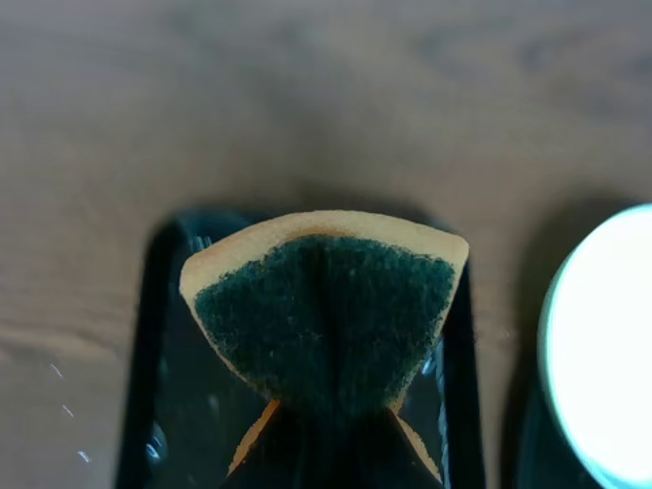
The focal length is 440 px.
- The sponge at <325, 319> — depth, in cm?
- 8.1 cm
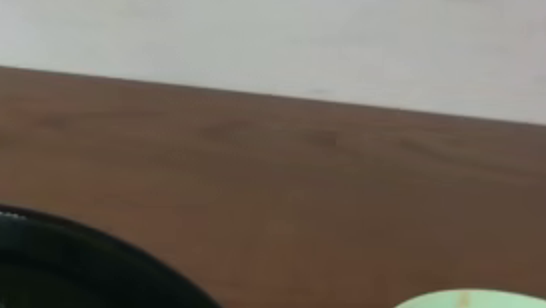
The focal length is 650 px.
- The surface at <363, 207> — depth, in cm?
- 48.6 cm
